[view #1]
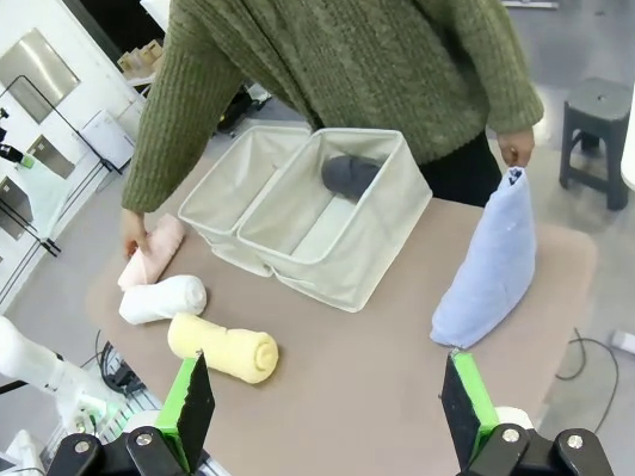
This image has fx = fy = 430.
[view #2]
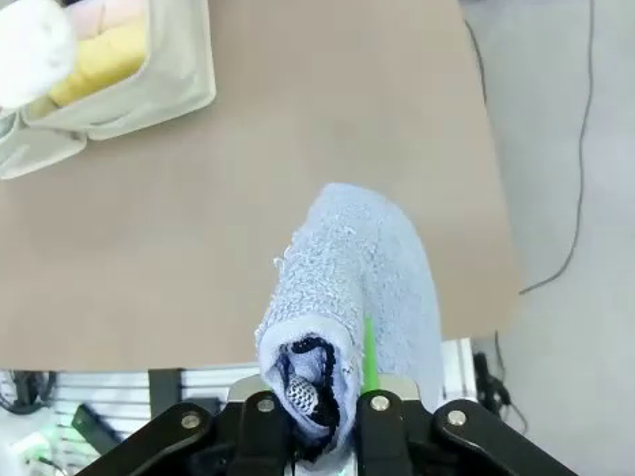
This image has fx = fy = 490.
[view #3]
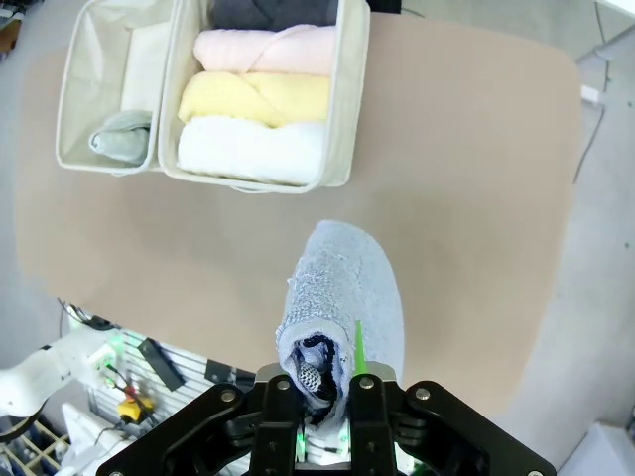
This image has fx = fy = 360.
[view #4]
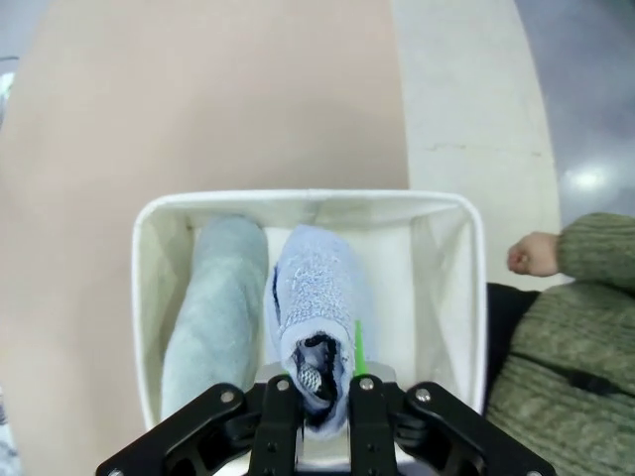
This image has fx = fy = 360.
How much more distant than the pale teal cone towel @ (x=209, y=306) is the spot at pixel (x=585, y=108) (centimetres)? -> Looks like 119.4 cm.
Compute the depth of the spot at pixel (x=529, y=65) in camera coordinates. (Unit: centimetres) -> Looks like 150.2 cm.
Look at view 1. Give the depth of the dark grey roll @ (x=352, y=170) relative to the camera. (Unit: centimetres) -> Estimated at 80.6 cm.
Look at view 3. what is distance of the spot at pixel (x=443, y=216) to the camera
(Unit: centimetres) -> Depth: 47.3 cm.
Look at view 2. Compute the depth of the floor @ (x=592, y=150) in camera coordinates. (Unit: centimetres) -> Somewhere near 127.1 cm.
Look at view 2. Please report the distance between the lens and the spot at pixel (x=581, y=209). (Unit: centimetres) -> 128.4 cm or so.
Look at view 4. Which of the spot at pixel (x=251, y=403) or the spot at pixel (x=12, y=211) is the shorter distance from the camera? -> The spot at pixel (x=251, y=403), I think.
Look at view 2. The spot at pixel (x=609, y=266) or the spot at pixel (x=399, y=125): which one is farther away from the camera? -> The spot at pixel (x=609, y=266) lies farther out.
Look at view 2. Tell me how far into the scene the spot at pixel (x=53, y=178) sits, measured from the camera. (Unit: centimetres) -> Estimated at 69.7 cm.
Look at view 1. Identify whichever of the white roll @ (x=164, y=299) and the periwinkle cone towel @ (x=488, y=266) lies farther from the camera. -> Looks like the white roll.
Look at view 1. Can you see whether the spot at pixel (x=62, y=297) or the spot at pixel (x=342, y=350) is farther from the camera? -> The spot at pixel (x=62, y=297) is further.
